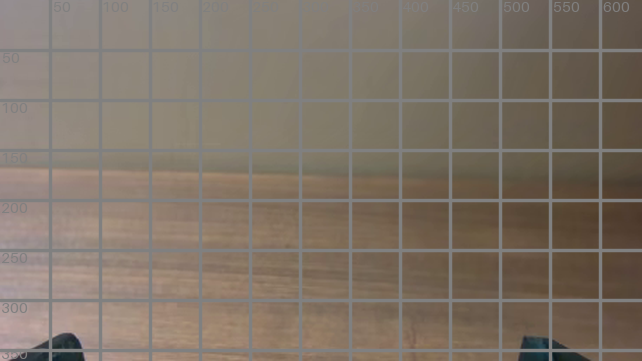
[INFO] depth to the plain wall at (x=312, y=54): 22.8 inches
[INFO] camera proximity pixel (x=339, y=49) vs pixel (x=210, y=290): pixel (x=210, y=290)
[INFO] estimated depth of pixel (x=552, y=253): 18.4 inches
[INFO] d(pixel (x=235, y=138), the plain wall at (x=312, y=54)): 6.2 inches
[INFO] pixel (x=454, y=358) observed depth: 13.2 inches
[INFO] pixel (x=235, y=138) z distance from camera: 24.8 inches
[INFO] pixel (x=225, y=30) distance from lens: 22.4 inches
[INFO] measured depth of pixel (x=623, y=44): 22.3 inches
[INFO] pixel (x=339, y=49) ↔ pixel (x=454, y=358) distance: 15.4 inches
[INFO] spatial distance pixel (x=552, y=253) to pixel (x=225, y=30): 17.8 inches
